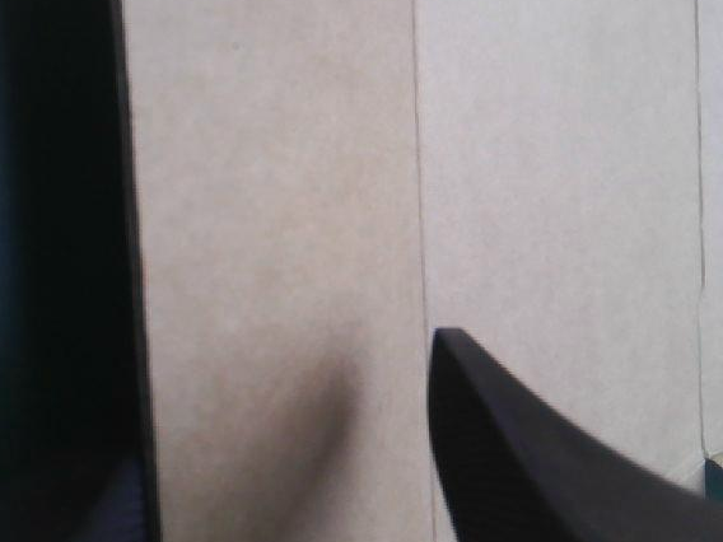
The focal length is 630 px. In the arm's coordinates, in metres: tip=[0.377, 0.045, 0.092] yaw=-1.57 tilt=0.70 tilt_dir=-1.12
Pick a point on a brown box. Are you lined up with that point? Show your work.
Brown box: at (278, 195)
Where the gripper would land if lowered straight down: (319, 379)
Offset right in the picture ≈ -0.012 m
Offset up in the picture ≈ 0.036 m
Picture right, in the arm's axes = (cos(yaw), sin(yaw)) = (cos(-1.57), sin(-1.57)) = (0.001, -1.000)
Picture up, in the arm's axes = (-sin(yaw), cos(yaw)) = (1.000, 0.001)
Move = offset right × picture right + offset up × picture up = -0.012 × (0.001, -1.000) + 0.036 × (1.000, 0.001) = (0.036, 0.012) m
Target = tip + move = (0.377, 0.045) + (0.036, 0.012) = (0.413, 0.057) m
Length of the move = √(0.036² + 0.012²) = 0.038 m
Lined up (within 0.02 m)? 0.038 ≥ 0.02, so no
